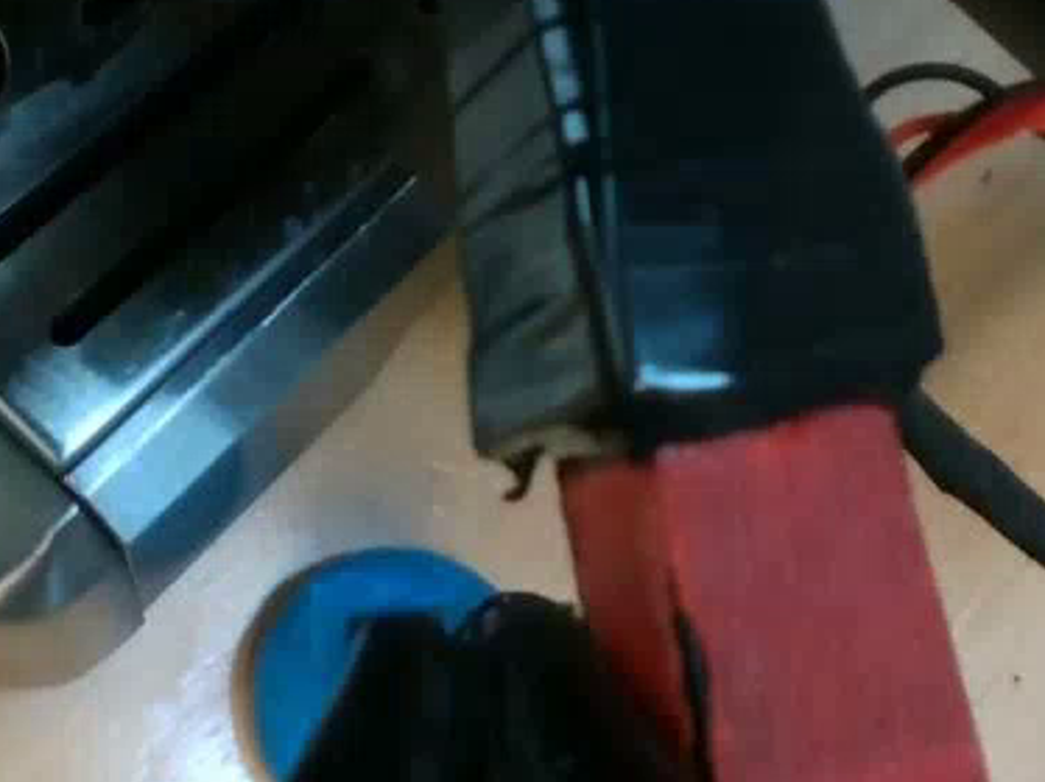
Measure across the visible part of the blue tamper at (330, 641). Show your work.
True span: about 4.3 cm
Opposite edges: (249, 712), (432, 552)
Apparent span = sqrt((432 - 249)^2 + (712 - 552)^2) = 243 px
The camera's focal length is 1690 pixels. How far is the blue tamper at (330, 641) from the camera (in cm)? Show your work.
Distance from the camera = focal length * true span / apparent span = 1690 * 4.3 / 243 = 29.9 cm
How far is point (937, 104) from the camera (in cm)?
36.4
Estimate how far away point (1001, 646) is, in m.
0.340
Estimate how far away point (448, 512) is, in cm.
30.9
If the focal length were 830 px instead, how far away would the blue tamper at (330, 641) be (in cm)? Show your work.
Distance from the camera = focal length * true span / apparent span = 830 * 4.3 / 243 = 14.7 cm
